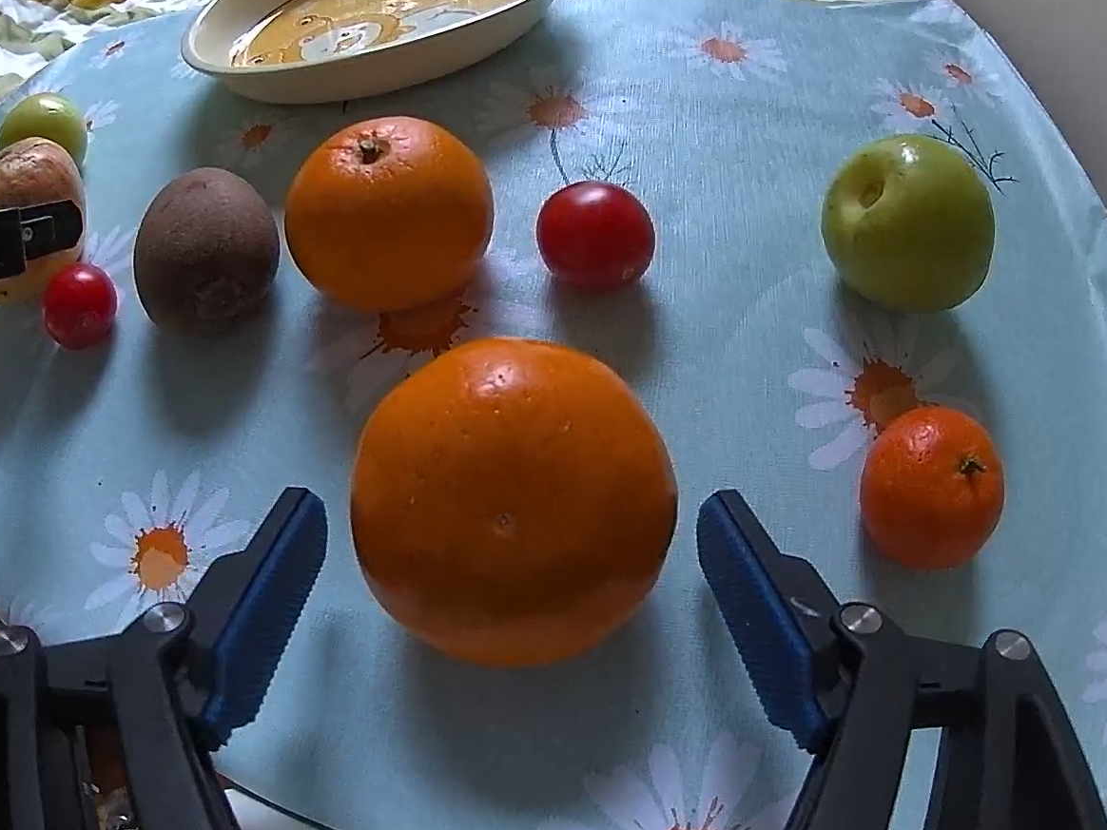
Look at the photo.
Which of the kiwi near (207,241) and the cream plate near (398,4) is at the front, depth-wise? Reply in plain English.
Of the kiwi near (207,241) and the cream plate near (398,4), the one in front from the camera's view is the kiwi.
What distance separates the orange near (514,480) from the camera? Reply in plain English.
The estimated depth of the orange near (514,480) from the camera is 3.4 inches.
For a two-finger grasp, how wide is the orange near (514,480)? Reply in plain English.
Edge to edge, the orange near (514,480) spans 2.2 inches.
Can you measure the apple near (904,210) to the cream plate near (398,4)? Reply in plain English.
The segment joining the apple near (904,210) and the cream plate near (398,4) has a length of 10.5 inches.
